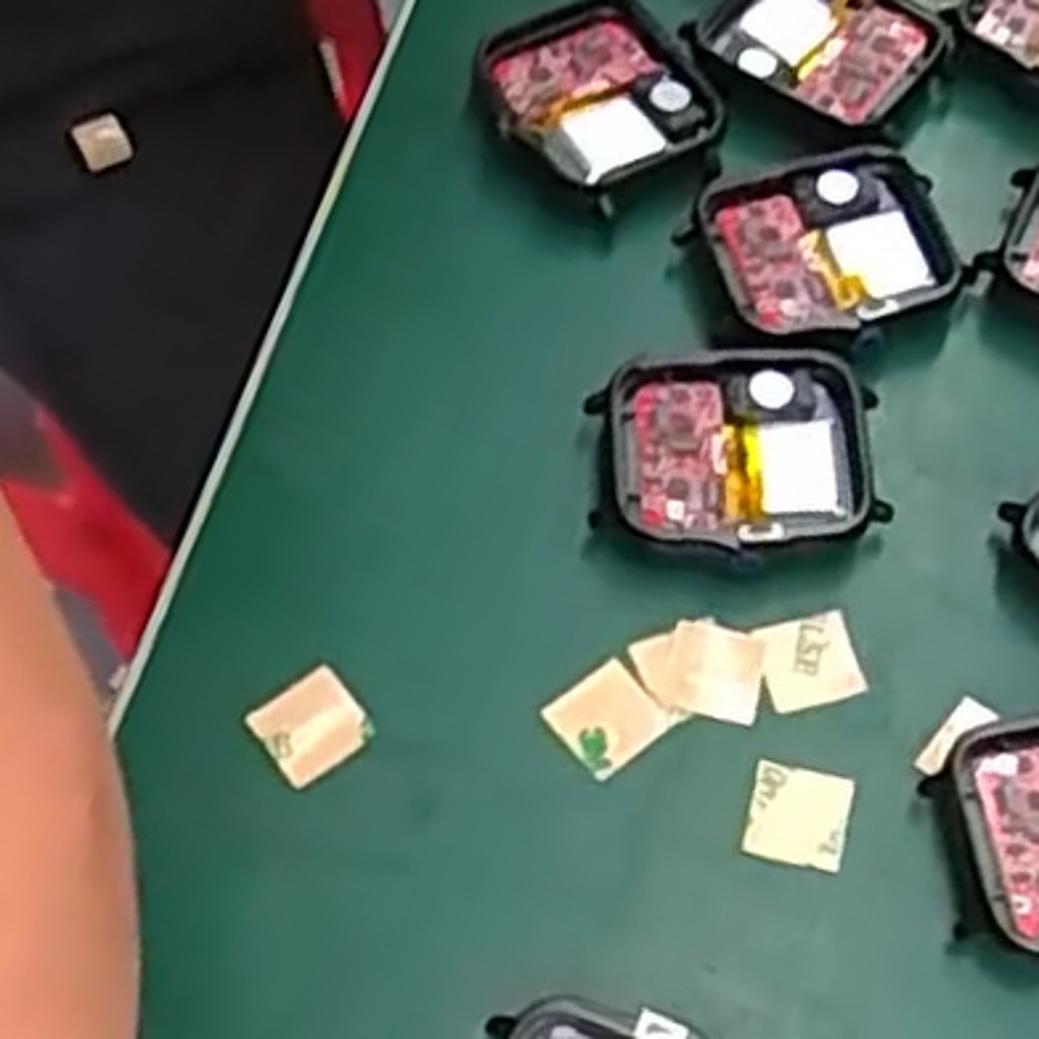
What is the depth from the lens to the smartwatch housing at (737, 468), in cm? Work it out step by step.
Opposite edges: (592, 507), (891, 507)
Actual size parallel to the image plane ~ 5.0 cm
Apparent size = 891 - 592 = 299 px
Focal length ~ 1710 px
Distance from the camera = focal length * actual size / apparent size = 1710 * 5.0 / 299 = 28.6 cm
